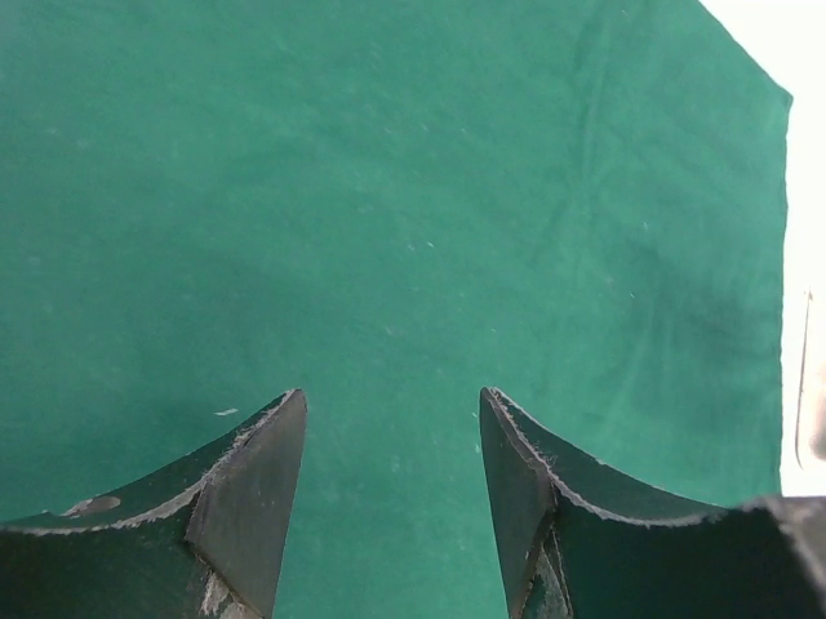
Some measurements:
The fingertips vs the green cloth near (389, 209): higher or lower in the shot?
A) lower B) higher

A

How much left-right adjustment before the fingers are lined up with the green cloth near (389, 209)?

left: 0.3 in

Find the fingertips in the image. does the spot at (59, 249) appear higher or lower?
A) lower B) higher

B

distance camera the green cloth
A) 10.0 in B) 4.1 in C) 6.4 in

A

